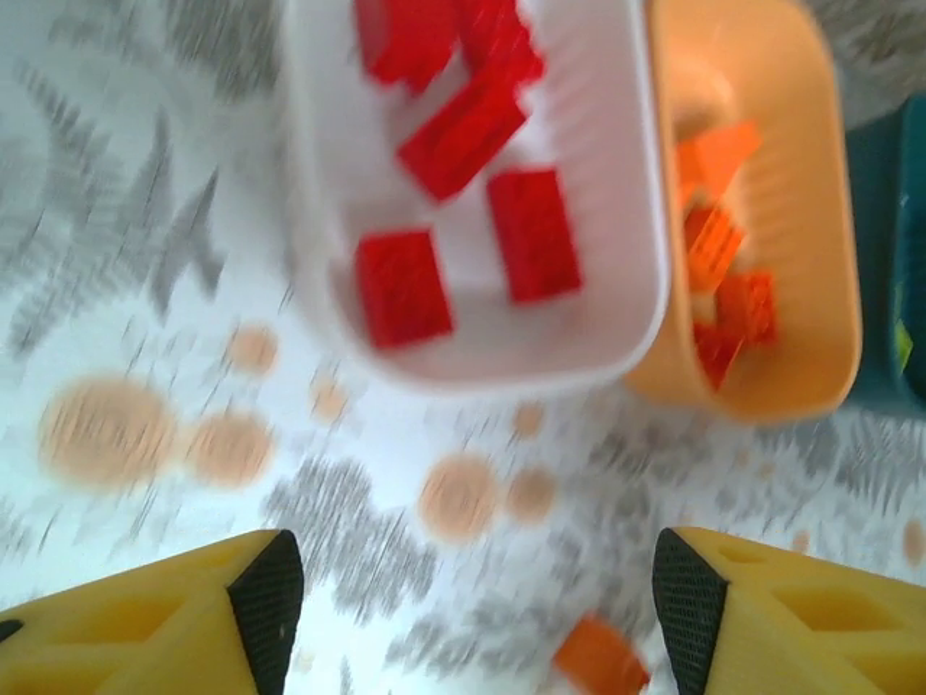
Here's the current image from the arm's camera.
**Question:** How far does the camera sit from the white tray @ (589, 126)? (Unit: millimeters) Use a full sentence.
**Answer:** The distance from the camera to the white tray @ (589, 126) is 282 millimeters.

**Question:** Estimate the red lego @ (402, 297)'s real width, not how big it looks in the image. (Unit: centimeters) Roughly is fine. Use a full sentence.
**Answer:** For the red lego @ (402, 297), the width is 3 centimeters.

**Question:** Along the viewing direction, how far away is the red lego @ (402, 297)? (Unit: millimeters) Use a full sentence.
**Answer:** The depth of the red lego @ (402, 297) is 232 millimeters.

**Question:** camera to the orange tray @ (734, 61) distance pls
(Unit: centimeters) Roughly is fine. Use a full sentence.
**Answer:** The orange tray @ (734, 61) appears at a camera distance of 36 centimeters.

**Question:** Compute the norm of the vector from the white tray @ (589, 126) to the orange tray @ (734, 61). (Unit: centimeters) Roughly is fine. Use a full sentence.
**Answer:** The estimated distance from the orange tray @ (734, 61) to the white tray @ (589, 126) is 16 centimeters.

